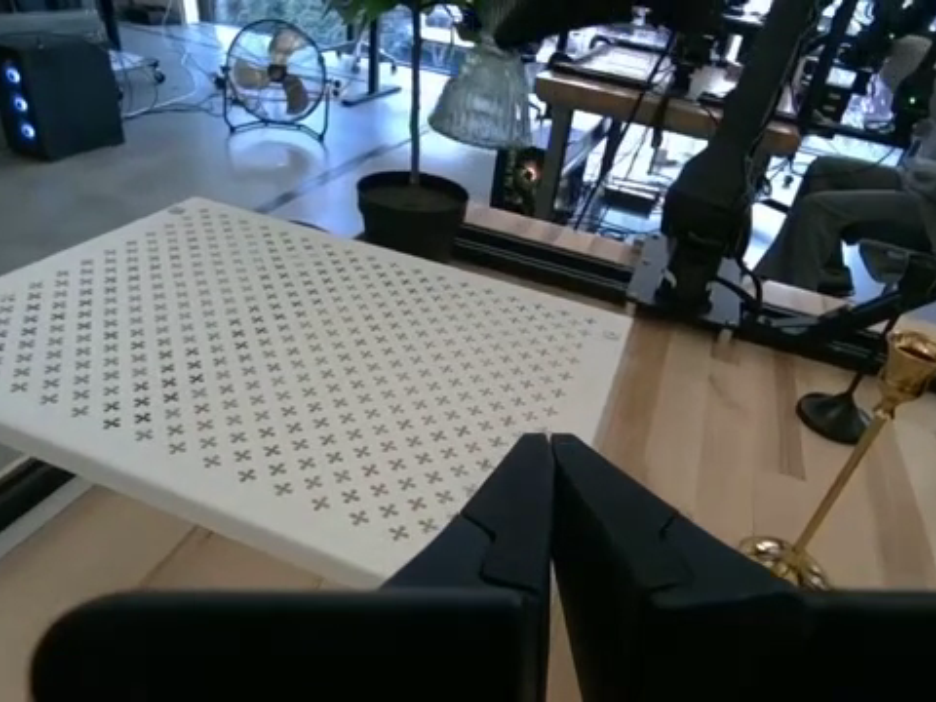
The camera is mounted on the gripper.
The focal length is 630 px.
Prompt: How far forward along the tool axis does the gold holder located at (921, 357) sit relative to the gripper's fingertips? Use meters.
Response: About 0.209 meters

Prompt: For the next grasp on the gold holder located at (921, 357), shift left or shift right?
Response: Right

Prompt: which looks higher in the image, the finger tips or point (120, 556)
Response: The finger tips

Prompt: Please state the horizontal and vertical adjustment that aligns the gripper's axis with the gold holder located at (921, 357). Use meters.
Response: 0.211 meters right, 0.055 meters down

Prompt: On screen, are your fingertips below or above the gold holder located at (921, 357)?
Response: Below

